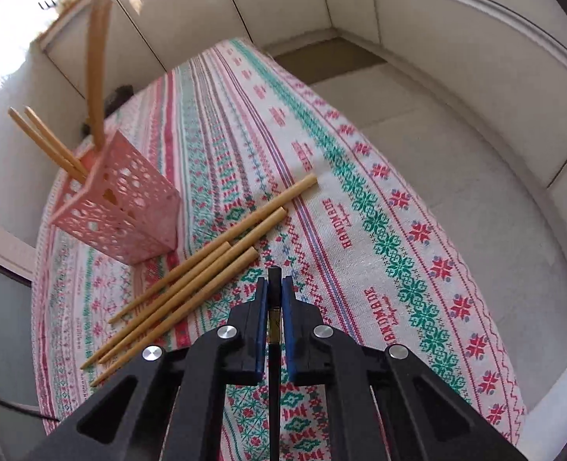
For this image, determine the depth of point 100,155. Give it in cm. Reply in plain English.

The depth of point 100,155 is 13.1 centimeters.

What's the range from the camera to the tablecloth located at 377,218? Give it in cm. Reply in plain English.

Looking through the camera, the tablecloth located at 377,218 is about 16.5 centimeters away.

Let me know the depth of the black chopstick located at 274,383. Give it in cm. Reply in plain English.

From the viewpoint of this photo, the black chopstick located at 274,383 is 8.8 centimeters away.

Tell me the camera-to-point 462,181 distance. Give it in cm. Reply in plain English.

Looking through the camera, point 462,181 is about 47.5 centimeters away.

